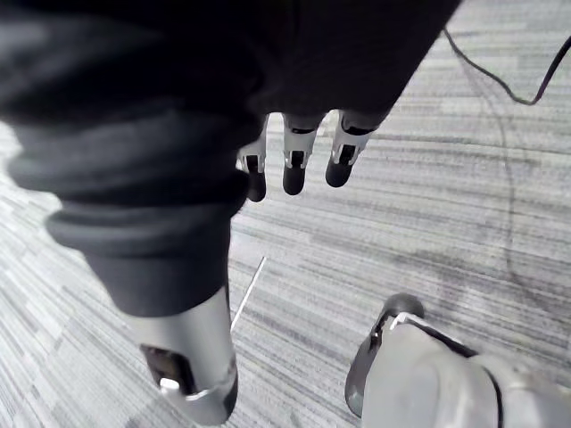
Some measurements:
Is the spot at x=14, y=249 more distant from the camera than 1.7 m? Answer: no
